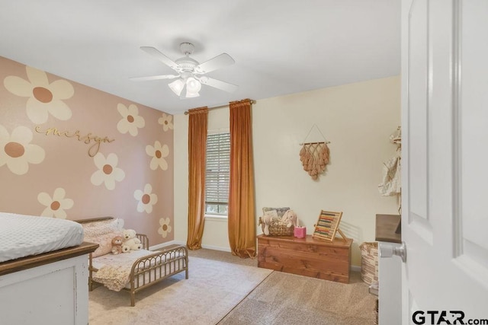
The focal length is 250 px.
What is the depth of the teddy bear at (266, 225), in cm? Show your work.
Endpoints: (266, 214), (267, 235)
Actual size ≈ 29.1 cm
Apparent size = √((267 - 266)² + (235 - 214)²) = 21 px
Distance from the camera = focal length · actual size / apparent size = 250 · 29.1 / 21 = 346.4 cm
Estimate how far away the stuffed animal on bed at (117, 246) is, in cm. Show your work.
Endpoints: (117, 236), (117, 254)
Actual size ≈ 22.6 cm
Apparent size = 254 - 236 = 18 px
Distance from the camera = focal length · actual size / apparent size = 250 · 22.6 / 18 = 313.9 cm
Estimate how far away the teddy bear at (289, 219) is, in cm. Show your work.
Endpoints: (290, 209), (290, 227)
Actual size ≈ 24.7 cm
Apparent size = 227 - 209 = 18 px
Distance from the camera = focal length · actual size / apparent size = 250 · 24.7 / 18 = 343.1 cm
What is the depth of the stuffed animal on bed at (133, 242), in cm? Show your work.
Endpoints: (128, 229), (128, 252)
Actual size ≈ 30.3 cm
Apparent size = 252 - 229 = 23 px
Distance from the camera = focal length · actual size / apparent size = 250 · 30.3 / 23 = 329.3 cm
